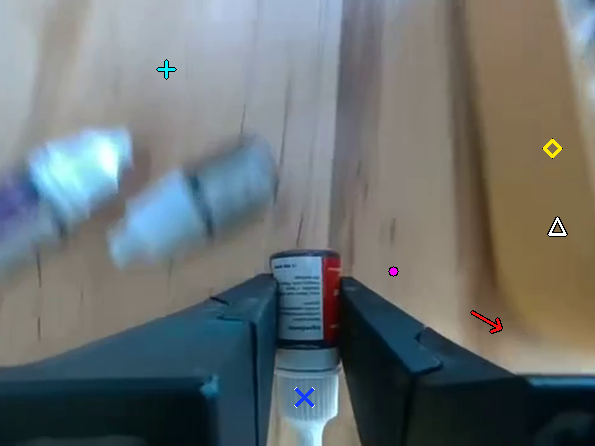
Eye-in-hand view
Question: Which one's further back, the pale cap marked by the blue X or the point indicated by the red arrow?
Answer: point indicated by the red arrow

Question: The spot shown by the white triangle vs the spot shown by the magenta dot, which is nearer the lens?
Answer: spot shown by the white triangle

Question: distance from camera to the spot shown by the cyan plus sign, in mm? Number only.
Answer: 133

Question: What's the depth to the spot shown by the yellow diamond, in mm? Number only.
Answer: 108

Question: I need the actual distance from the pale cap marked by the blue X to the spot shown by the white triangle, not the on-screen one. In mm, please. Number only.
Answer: 76

